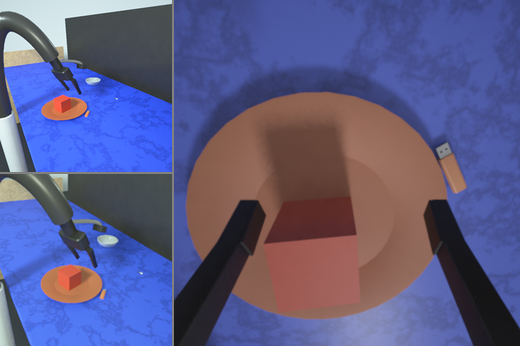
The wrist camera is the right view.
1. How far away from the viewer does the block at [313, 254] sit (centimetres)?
Roughly 16cm from the viewpoint.
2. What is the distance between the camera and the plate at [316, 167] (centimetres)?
Estimated at 20cm.
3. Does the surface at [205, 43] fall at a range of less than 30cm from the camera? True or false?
True.
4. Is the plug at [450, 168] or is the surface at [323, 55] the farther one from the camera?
The farther one is the plug at [450, 168].
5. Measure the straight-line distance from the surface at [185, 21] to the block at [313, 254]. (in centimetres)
I'd say 19cm.
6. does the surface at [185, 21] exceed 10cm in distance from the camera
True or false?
True.
